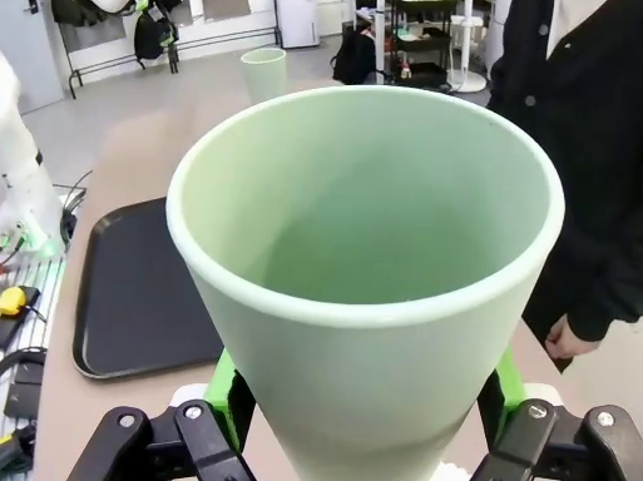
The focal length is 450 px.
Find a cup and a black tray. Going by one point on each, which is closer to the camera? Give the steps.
Cup: at (262, 64), depth ~ 79.9 cm
Black tray: at (143, 321), depth ~ 52.6 cm
Depths: 52.6 < 79.9
Answer: black tray
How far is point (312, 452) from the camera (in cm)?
10.3
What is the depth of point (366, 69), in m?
3.240
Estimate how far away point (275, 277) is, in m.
0.132
